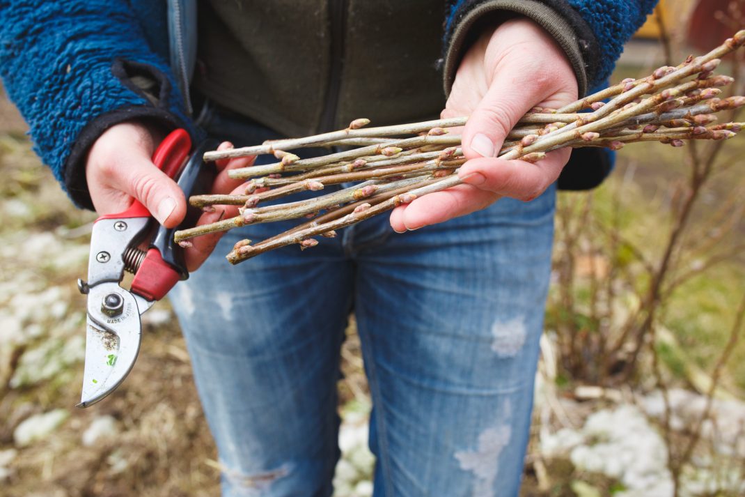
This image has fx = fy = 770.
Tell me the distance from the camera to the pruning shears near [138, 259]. 53.3 centimeters
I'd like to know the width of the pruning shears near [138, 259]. 5.9 centimeters
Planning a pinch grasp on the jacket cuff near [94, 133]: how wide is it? 8.5 centimeters
